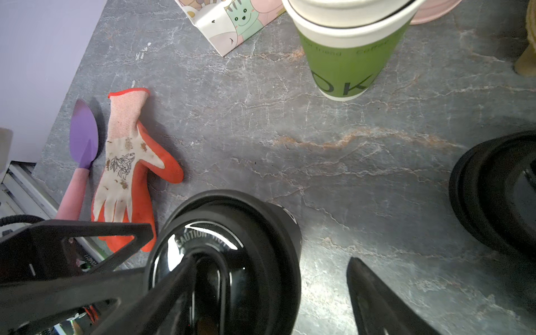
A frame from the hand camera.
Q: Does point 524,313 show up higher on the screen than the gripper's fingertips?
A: no
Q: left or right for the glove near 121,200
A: left
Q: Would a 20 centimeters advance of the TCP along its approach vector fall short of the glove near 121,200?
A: no
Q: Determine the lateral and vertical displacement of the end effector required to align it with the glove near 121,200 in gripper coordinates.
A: 19.8 centimeters to the left and 6.5 centimeters down
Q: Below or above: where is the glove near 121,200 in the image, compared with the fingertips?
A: above
